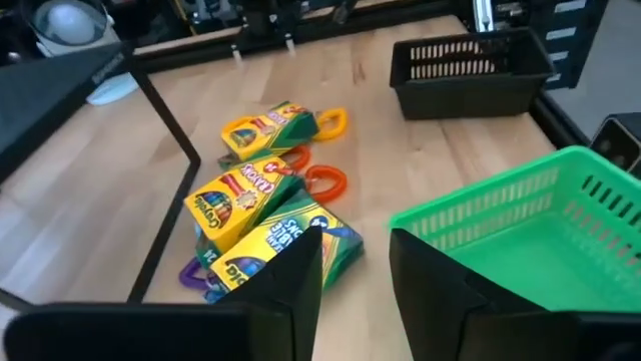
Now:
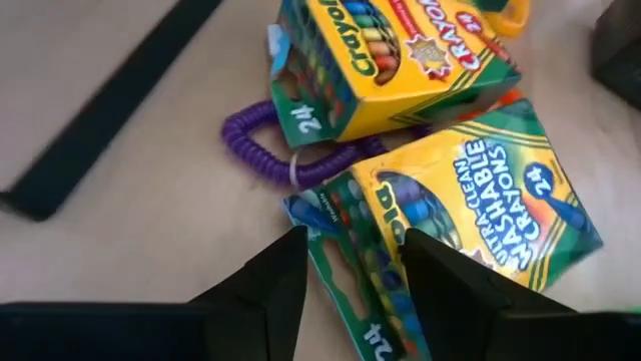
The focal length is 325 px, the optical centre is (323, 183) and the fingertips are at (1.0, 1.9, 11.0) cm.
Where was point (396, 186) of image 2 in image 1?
[238, 263]
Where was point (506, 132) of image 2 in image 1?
[292, 211]
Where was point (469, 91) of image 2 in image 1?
[272, 202]
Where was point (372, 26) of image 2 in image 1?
[219, 202]
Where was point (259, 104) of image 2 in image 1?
[192, 259]
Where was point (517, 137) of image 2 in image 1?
[300, 210]
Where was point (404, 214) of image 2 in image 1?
[244, 273]
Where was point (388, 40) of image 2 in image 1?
[226, 204]
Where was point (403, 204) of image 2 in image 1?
[243, 269]
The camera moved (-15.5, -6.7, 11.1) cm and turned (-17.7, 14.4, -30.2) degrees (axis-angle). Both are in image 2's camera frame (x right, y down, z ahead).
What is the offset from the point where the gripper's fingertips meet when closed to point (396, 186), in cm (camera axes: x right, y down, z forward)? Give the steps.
In image 1: (238, 263)
Lens distortion: small
Without the rotation = (238, 263) rotated by (17.7, -14.4, 30.2) degrees = (141, 86)
Parallax in x = 141 − 396 = -255 px
Pixels from centre = 141 − 323 = -182 px
Depth = (focal length × move right − pixels from centre × move ahead) ÷ parallax = (325 × (-15.5) − (-182) × 11.1) ÷ (-255) = (-5037.5 − (-2020.2)) ÷ (-255) = -3017.3 ÷ (-255) = 11.8 cm
Right of the camera = (x − centre x) × depth ÷ focal length = (396 − 323) × 11.8 ÷ 325 = 2.7 cm
Down from the camera = (y − centre y) × depth ÷ focal length = (186 − 183) × 11.8 ÷ 325 = 0.1 cm
From the fingertips = (right, down, depth) − fingertips = (2.7, 0.1, 11.8) − (1.0, 1.9, 11.0) = (1.7, -1.8, 0.8) cm
Is that point where the fingertips would close? maybe
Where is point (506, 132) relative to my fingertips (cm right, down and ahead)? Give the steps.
In image 1: (292, 211)
Lens distortion: small
Without the rotation = (292, 211) rotated by (17.7, -14.4, 30.2) degrees = (223, 68)
Parallax in x = 223 − 506 = -283 px
Pixels from centre = 223 − 323 = -100 px
Depth = (focal length × move right − pixels from centre × move ahead) ÷ parallax = (325 × (-15.5) − (-100) × 11.1) ÷ (-283) = (-5037.5 − (-1110)) ÷ (-283) = -3927.5 ÷ (-283) = 13.9 cm
Right of the camera = (x − centre x) × depth ÷ focal length = (506 − 323) × 13.9 ÷ 325 = 7.8 cm
Down from the camera = (y − centre y) × depth ÷ focal length = (132 − 183) × 13.9 ÷ 325 = -2.2 cm
From the fingertips = (right, down, depth) − fingertips = (7.8, -2.2, 13.9) − (1.0, 1.9, 11.0) = (6.8, -4.1, 2.9) cm
Is that point where the fingertips would close? no
